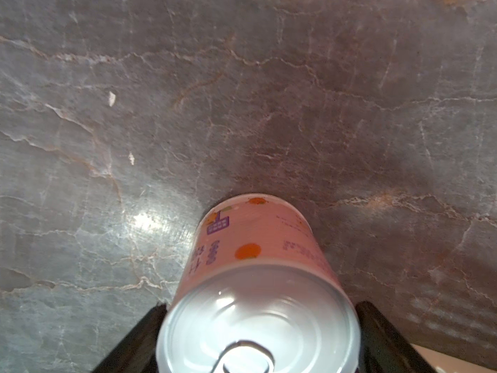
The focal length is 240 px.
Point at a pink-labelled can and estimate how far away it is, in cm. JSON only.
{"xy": [259, 330], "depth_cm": 7.8}
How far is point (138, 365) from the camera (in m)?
0.072
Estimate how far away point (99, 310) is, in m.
0.154
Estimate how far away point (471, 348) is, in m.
0.177
